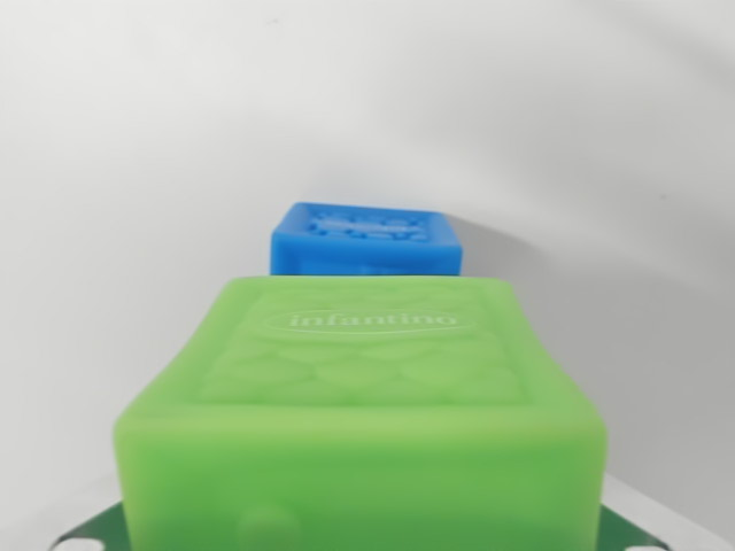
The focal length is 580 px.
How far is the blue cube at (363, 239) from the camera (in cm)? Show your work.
Actual size ≈ 5.3 cm
Endpoints: (272, 239), (457, 239)
Size in the image = 457 - 272 = 185 px
Distance = focal length * actual size / size in the image = 580 * 5.3 / 185 = 16.6 cm
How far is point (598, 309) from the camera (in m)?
0.217
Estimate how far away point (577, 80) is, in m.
0.195
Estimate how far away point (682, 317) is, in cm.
21.8
